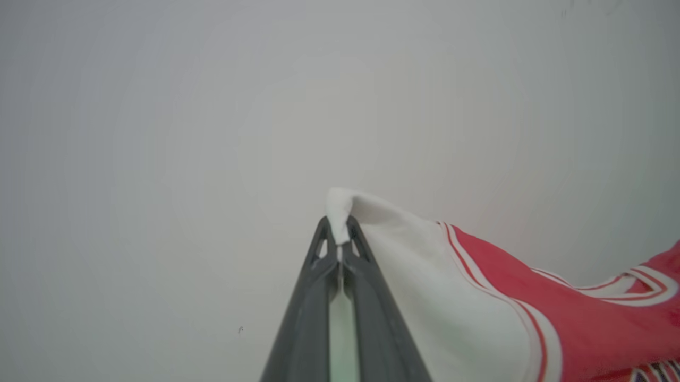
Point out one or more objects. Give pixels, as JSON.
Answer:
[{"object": "garment", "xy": [531, 297]}]

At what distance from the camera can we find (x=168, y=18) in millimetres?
286

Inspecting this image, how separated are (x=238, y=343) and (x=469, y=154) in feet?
1.14

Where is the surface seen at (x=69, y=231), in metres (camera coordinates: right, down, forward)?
(-0.289, 0.051, 0.270)

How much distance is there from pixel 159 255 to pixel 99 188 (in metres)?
0.10

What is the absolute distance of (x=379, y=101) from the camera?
30.4cm

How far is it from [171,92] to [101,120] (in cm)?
8.1

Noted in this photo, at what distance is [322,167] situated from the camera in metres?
0.29

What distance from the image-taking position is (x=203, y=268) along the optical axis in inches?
11.01

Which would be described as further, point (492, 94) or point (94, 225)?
point (492, 94)

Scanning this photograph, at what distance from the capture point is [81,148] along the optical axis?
0.902ft

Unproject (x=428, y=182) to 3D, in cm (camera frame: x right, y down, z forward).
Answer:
(11.0, -0.2, 31.6)

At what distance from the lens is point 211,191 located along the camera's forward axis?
28.4cm

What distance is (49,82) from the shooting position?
27.3 centimetres

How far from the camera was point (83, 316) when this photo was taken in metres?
0.27

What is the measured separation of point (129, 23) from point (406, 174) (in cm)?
35.9
